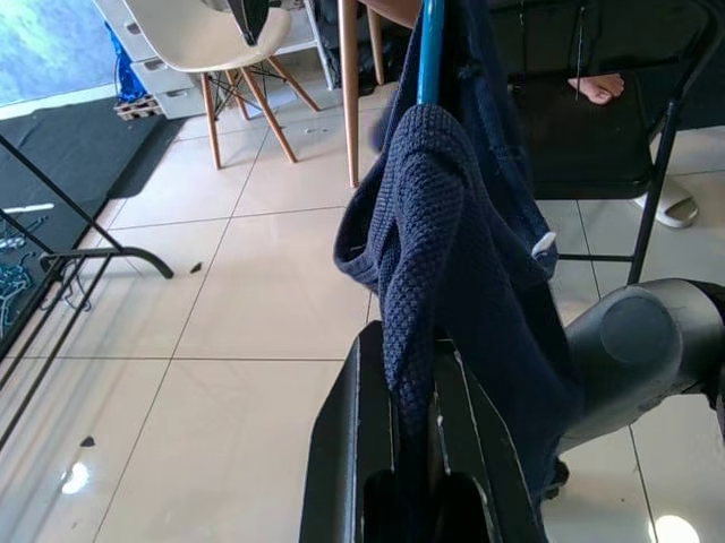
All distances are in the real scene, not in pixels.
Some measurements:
spatial distance pixel [583, 337] to pixel [680, 517]: 715 mm
measured depth of pixel [155, 450]: 1087 mm
proximity winner pixel [680, 517] vs pixel [583, 337]: Pixel [583, 337]
further back: pixel [399, 140] or pixel [548, 236]: Pixel [548, 236]
pixel [202, 523] depth estimate: 950 mm
